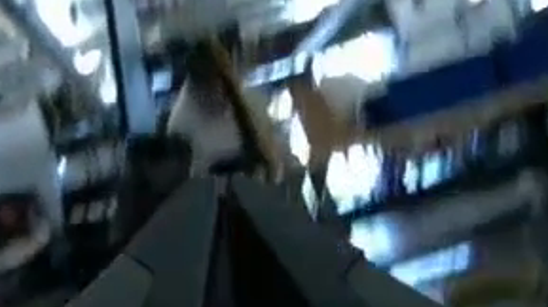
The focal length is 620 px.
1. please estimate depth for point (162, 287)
~6.7 cm
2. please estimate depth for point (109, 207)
~58.6 cm
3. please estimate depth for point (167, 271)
~7.0 cm
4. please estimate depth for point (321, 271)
~7.4 cm
